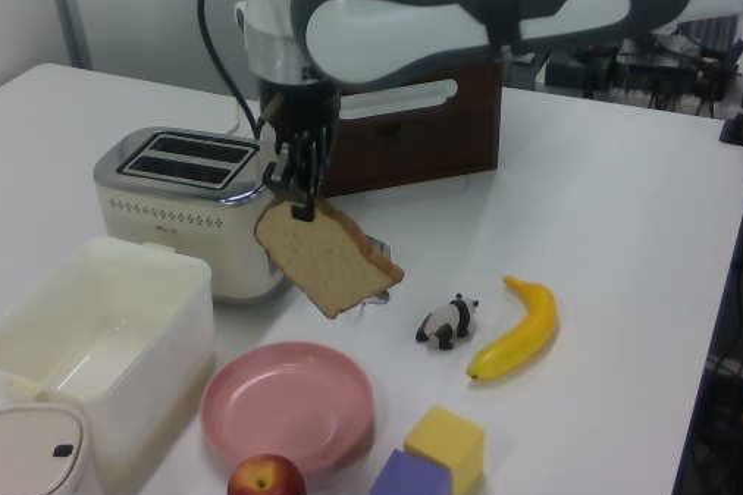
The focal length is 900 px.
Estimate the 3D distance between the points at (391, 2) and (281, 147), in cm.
25.2
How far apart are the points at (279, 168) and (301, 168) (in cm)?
4.9
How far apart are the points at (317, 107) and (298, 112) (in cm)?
1.7
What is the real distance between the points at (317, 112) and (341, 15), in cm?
19.7
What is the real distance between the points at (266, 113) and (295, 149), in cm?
4.1
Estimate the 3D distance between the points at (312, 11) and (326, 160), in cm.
29.7
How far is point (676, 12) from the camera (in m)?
0.567
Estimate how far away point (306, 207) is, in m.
0.881
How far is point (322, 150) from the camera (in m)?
0.855
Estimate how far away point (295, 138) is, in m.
0.804
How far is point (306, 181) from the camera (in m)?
0.852
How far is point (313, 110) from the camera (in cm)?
78.4
